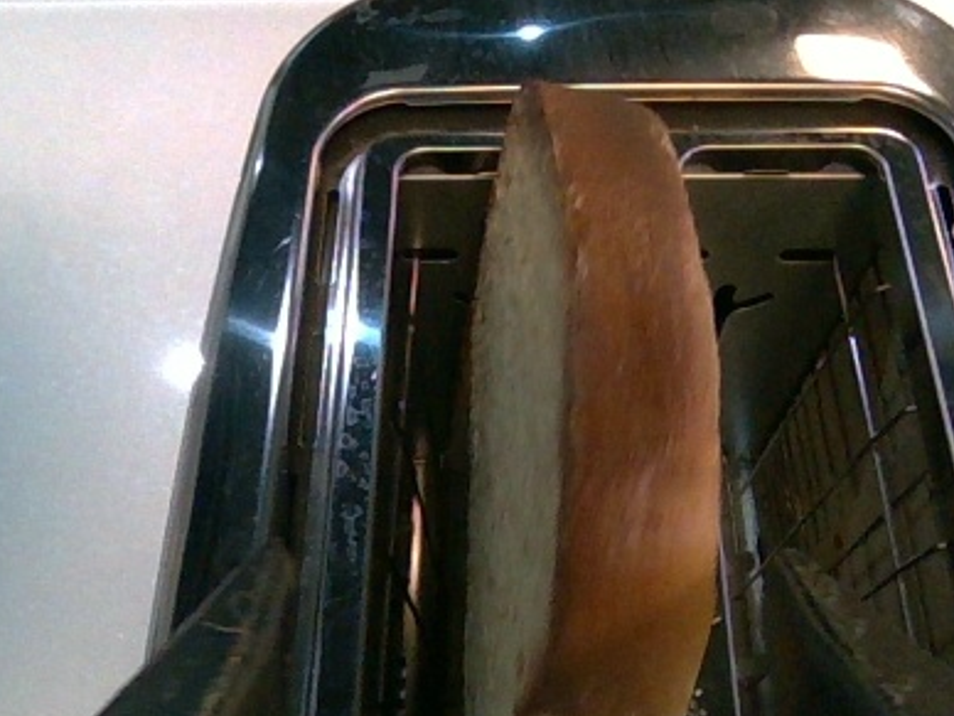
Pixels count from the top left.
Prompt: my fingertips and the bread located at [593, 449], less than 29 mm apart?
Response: yes

